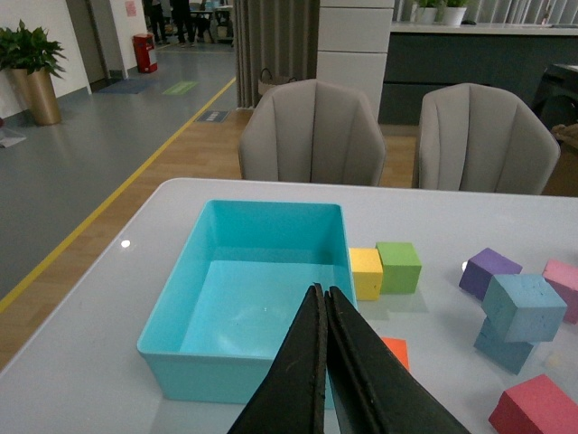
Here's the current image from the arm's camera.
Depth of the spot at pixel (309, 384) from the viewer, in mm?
64 mm.
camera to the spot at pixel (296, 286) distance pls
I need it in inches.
23.9 in.
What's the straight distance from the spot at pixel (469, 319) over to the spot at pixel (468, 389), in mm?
124 mm.
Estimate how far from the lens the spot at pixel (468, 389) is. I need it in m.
0.451 m.
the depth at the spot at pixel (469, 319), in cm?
54.7 cm.
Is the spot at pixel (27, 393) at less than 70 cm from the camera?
Yes.
